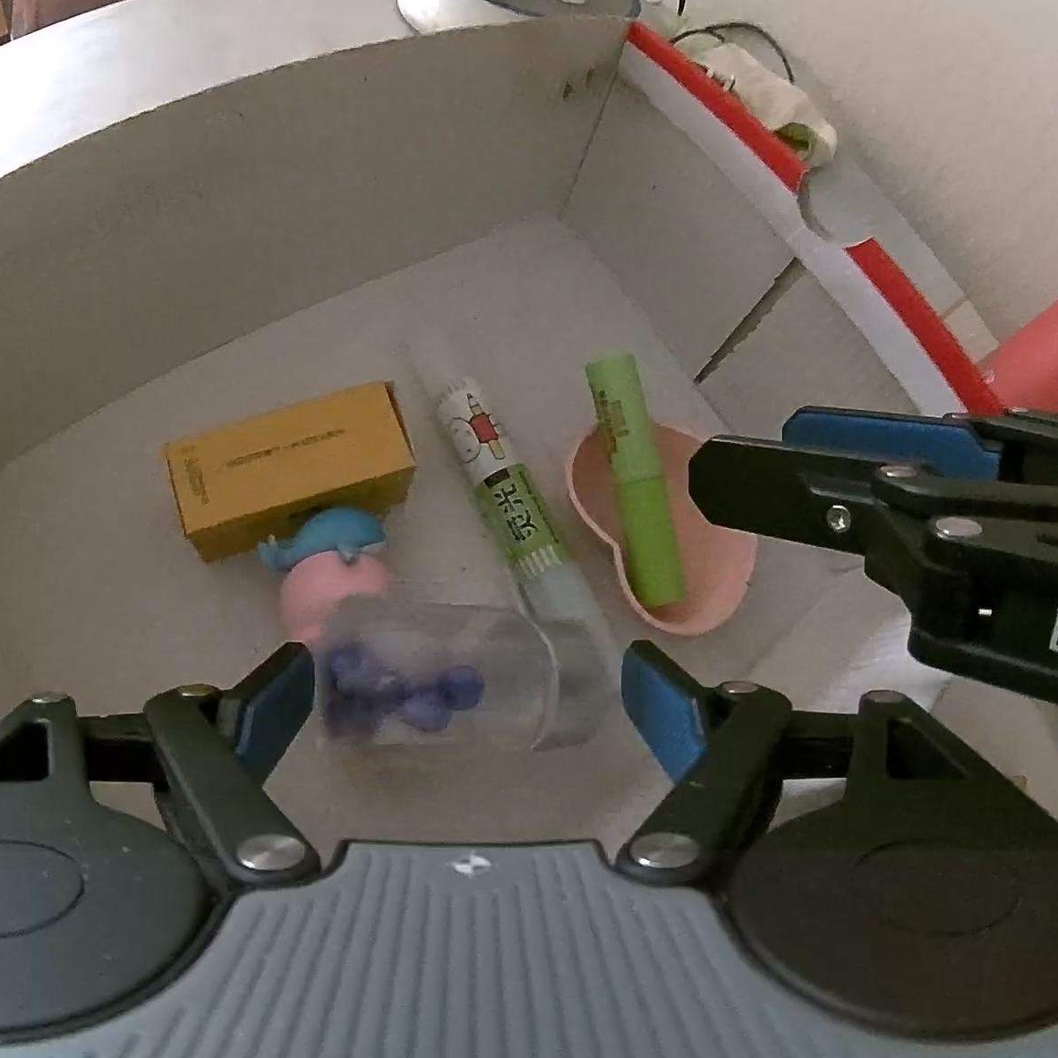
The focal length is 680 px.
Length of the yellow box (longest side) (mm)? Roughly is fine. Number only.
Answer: 67
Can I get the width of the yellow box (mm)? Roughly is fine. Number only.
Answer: 32
